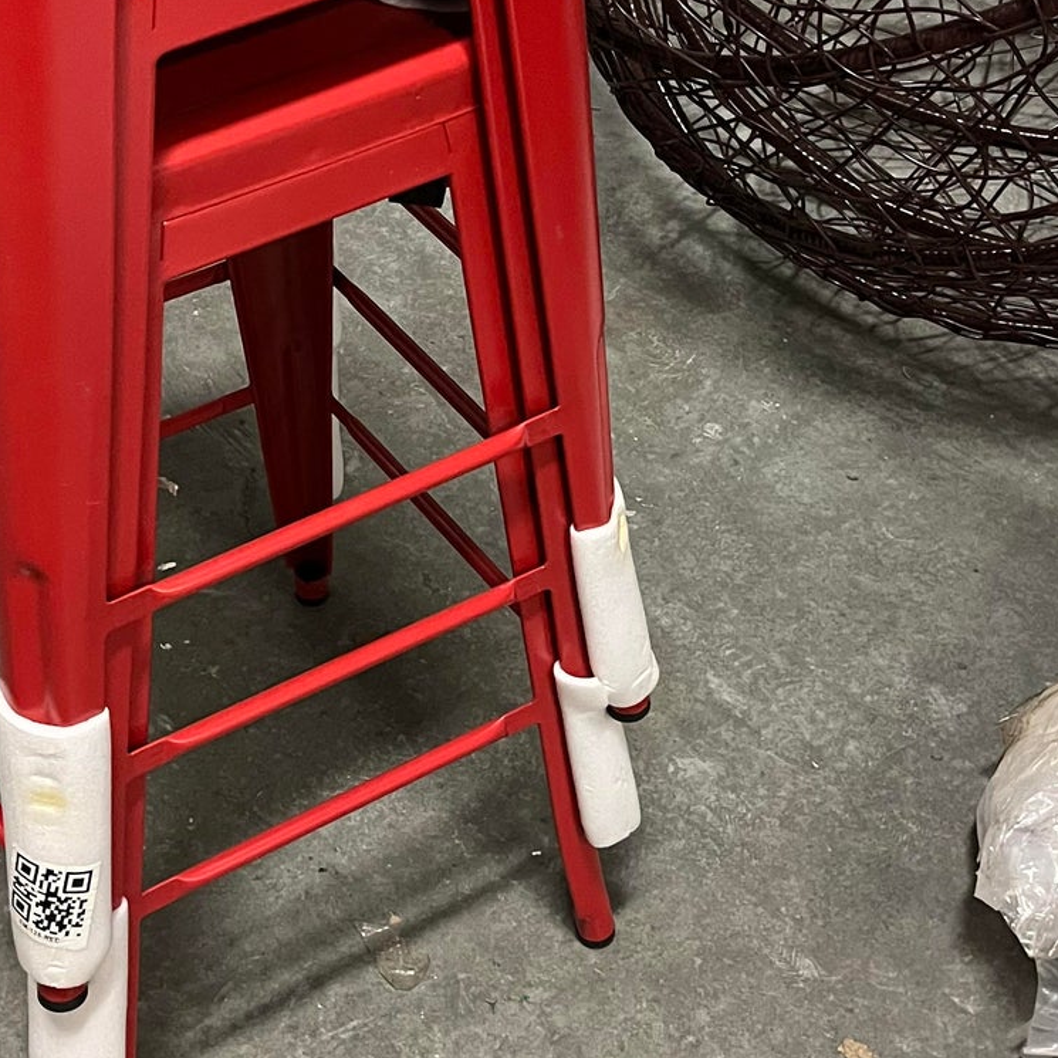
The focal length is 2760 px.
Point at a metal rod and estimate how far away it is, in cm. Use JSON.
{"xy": [328, 523], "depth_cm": 158.1}
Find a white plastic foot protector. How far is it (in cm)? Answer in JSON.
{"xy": [56, 840], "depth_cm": 149.7}
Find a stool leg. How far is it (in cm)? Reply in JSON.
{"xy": [541, 16], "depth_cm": 144.1}
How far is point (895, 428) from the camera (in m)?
2.332
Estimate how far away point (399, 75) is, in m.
1.440
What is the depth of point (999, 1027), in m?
1.842
